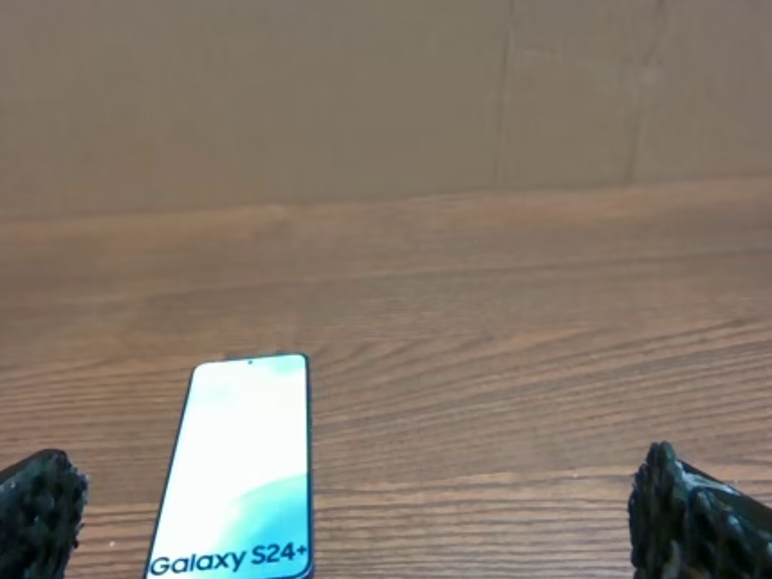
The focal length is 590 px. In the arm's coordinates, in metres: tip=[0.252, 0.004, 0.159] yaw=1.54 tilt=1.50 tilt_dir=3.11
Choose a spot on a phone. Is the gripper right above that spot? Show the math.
Phone: pixel (231, 543)
Going straight down, the gripper lands: below the image
Gap right in the image ≈ -0.065 m
Gap up in the image ≈ 0.105 m
Image right, in the arm's axes = (cos(yaw), sin(yaw)) = (cos(1.54), sin(1.54)) = (0.031, 1.000)
Image up, in the arm's axes = (-sin(yaw), cos(yaw)) = (-1.000, 0.031)
Move = gap right * image right + gap up * image up = -0.065 * (0.031, 1.000) + 0.105 * (-1.000, 0.031) = (-0.107, -0.062) m
New position = tip + move = (0.252, 0.004) + (-0.107, -0.062) = (0.145, -0.058) m
Distance to move = sqrt((-0.107)^2 + (-0.062)^2) = 0.124 m
Lined up (within 0.02 m)? 0.124 >= 0.02, so no
